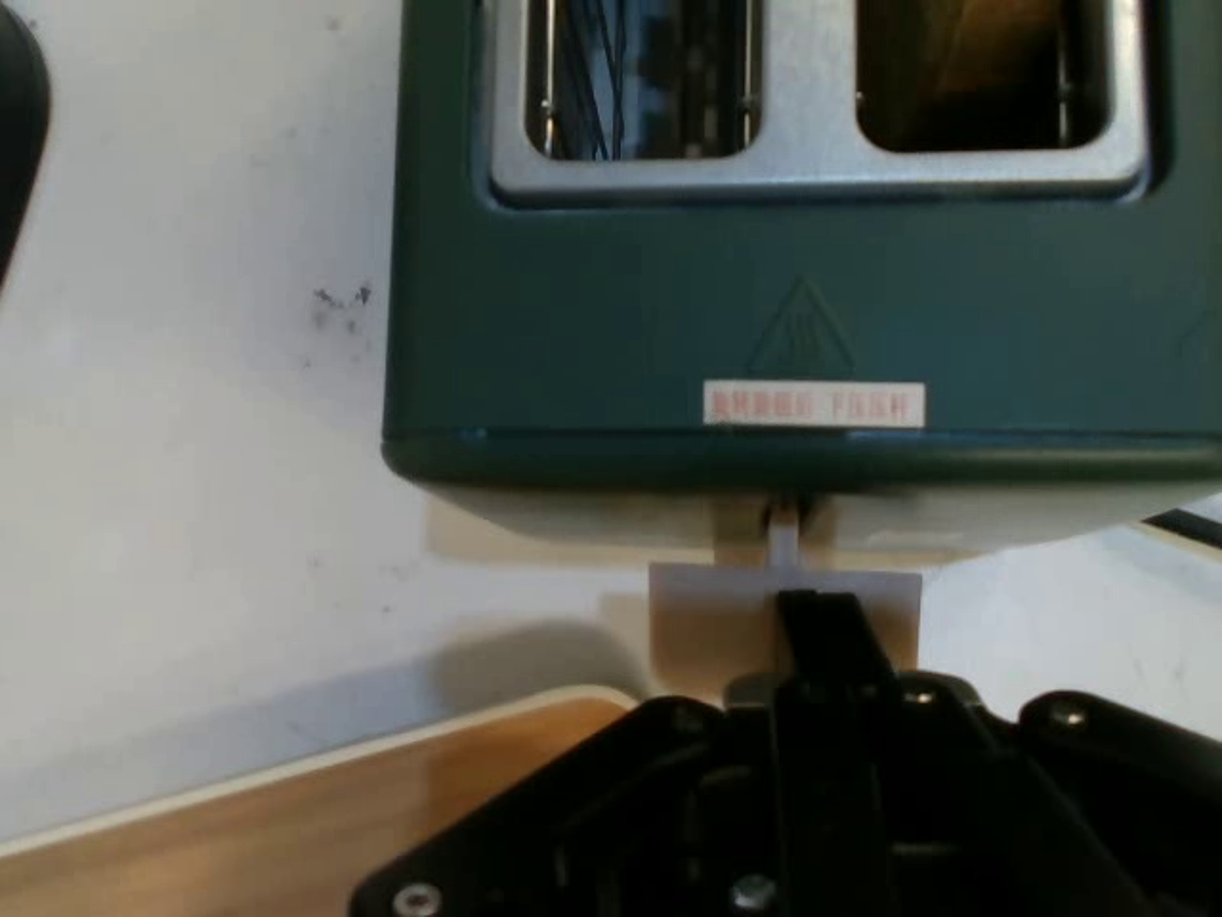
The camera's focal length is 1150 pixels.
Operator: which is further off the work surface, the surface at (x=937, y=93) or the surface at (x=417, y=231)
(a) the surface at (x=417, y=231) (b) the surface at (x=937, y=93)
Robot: (a)
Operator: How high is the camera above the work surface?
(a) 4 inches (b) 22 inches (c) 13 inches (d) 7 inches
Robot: (c)
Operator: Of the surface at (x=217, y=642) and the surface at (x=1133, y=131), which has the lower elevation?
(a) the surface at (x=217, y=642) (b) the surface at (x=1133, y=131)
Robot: (a)
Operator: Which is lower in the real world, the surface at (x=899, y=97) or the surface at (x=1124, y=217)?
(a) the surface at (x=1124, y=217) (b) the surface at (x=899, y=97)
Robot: (b)
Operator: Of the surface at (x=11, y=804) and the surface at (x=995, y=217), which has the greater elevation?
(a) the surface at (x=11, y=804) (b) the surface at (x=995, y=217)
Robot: (b)
